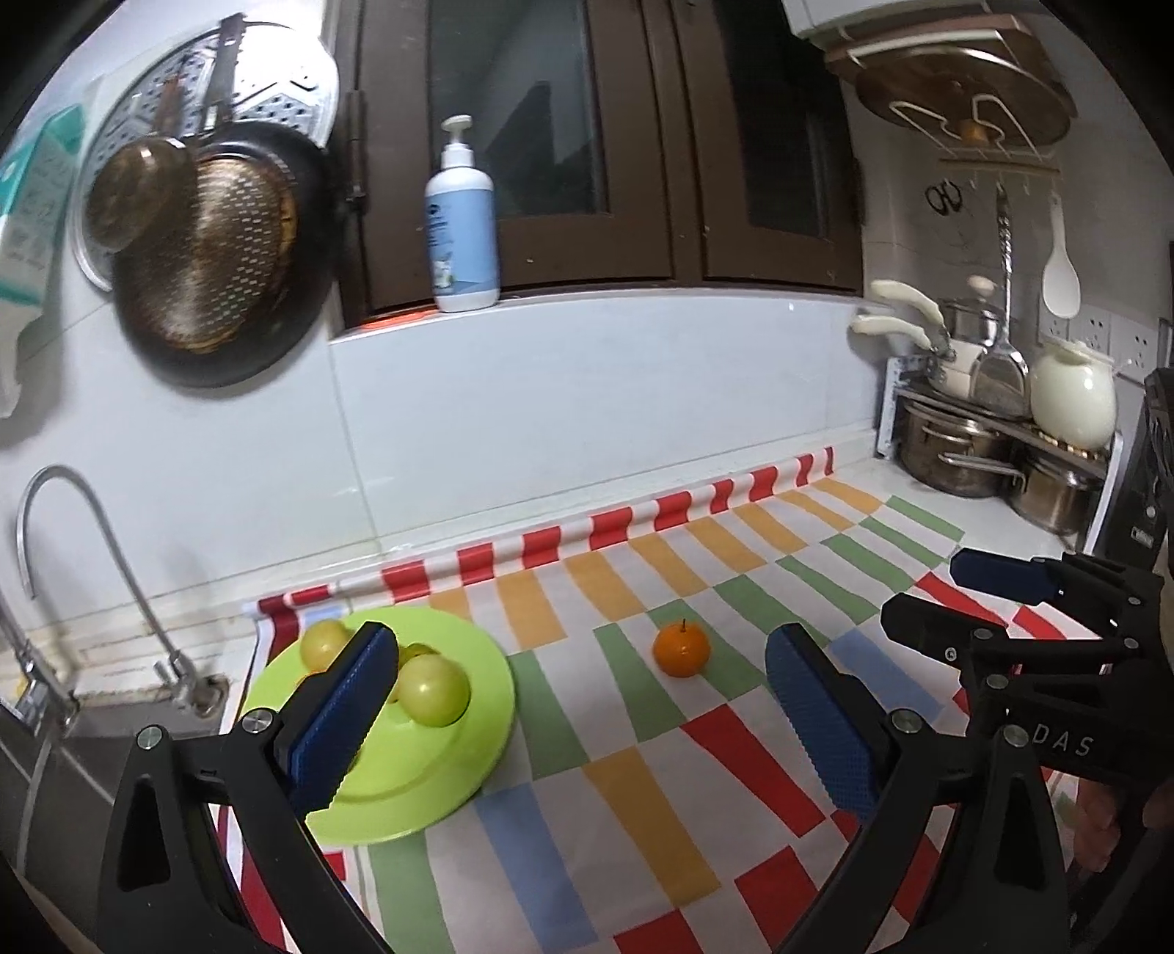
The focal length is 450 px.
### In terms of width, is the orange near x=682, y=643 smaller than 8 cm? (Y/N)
Y.

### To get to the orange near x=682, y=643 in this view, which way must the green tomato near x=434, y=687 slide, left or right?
Right.

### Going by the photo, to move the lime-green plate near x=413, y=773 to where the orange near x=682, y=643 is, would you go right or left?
Right.

